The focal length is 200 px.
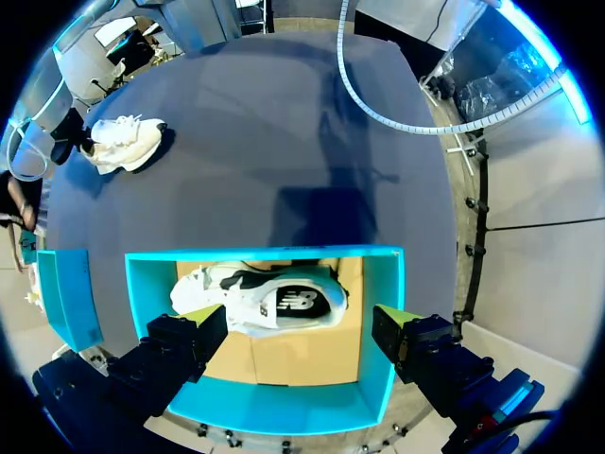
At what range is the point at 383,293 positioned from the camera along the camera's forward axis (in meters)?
0.251

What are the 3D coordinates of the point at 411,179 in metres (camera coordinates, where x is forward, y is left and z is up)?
(0.356, -0.227, 0.107)

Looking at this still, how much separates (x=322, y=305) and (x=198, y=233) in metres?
0.260

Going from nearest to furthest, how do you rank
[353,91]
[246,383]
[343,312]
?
[343,312] → [246,383] → [353,91]

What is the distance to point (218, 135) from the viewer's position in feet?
1.176

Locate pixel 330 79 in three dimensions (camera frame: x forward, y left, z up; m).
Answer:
(0.369, -0.069, 0.357)

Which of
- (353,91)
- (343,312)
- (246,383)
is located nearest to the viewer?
(343,312)

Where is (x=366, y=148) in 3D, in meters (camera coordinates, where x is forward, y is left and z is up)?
(0.359, -0.130, 0.166)

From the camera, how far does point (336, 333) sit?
0.334m

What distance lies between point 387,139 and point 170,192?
1.536 feet

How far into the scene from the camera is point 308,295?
0.297 meters

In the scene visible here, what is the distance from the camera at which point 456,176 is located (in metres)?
1.145

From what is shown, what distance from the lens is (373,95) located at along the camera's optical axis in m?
0.367

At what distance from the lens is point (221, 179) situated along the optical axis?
13.89 inches

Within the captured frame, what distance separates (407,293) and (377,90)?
1.527 feet

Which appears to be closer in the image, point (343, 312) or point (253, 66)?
point (343, 312)

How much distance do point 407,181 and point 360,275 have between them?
0.212m

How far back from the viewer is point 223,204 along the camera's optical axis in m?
0.350

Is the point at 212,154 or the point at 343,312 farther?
the point at 212,154

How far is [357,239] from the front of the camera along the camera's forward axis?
1.142 ft

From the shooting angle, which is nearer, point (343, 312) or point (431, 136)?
point (343, 312)

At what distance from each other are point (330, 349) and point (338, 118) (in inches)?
18.10

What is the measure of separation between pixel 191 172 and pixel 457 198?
1.591 metres
